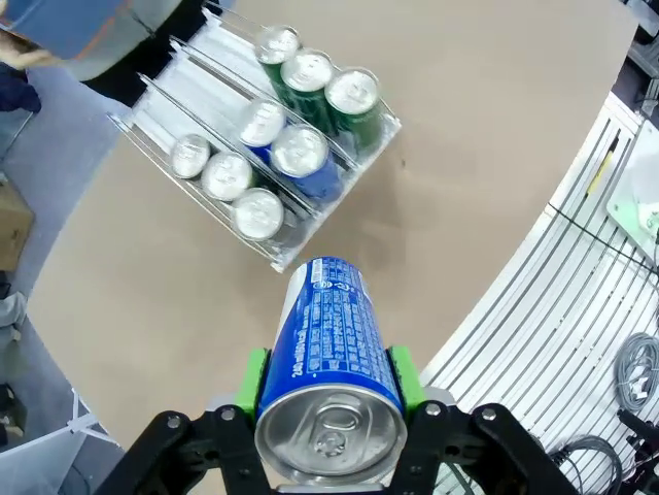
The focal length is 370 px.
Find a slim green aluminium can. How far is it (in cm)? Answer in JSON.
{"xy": [353, 90], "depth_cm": 33.5}
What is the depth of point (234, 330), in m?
0.48
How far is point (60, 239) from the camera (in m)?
0.54
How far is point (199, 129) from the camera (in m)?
0.51
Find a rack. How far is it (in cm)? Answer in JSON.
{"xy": [211, 79], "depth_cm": 51.1}
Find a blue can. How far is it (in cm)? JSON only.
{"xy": [301, 150], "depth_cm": 33.6}
